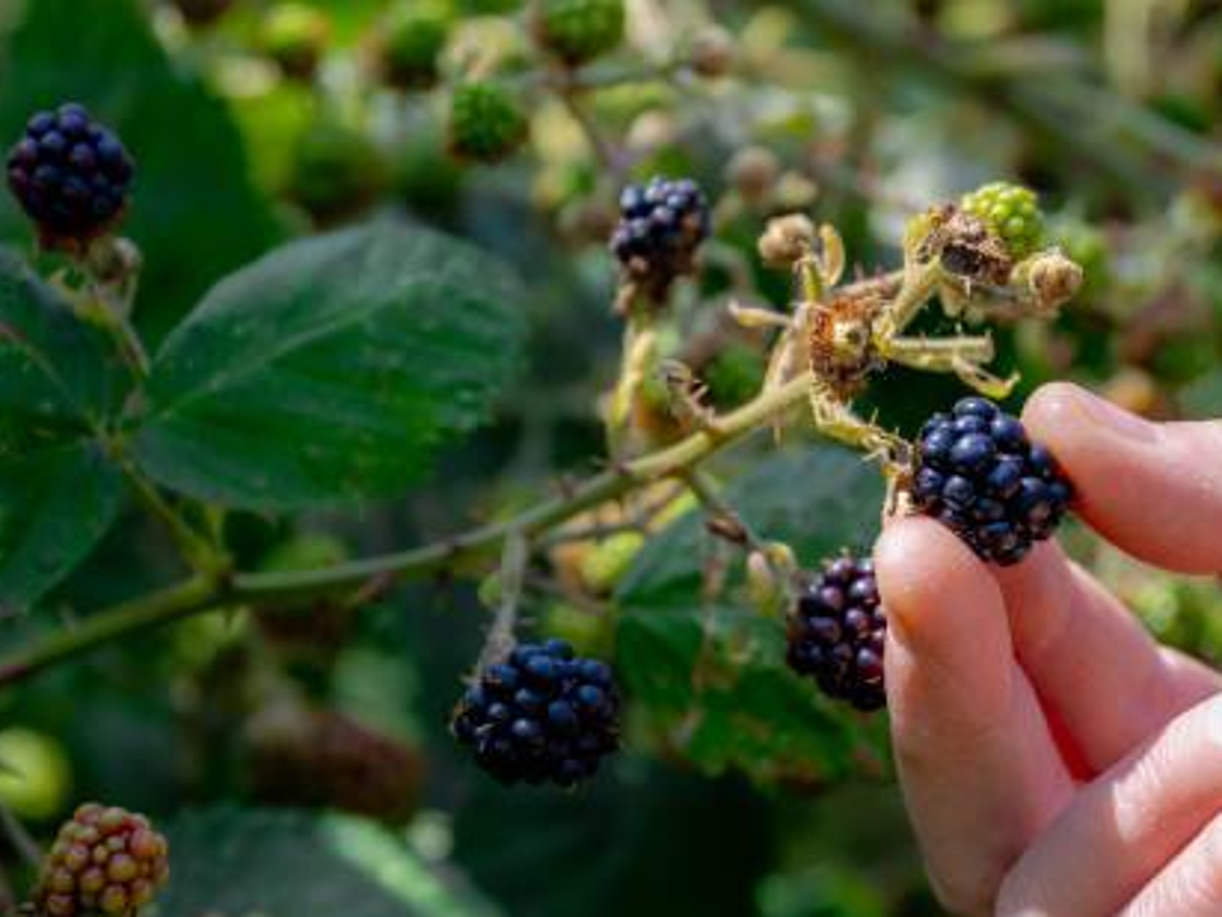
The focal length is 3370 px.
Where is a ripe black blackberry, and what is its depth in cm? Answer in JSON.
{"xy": [541, 716], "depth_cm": 33.1}
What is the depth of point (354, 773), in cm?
46.0
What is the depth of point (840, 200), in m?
0.455
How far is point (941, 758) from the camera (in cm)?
34.5
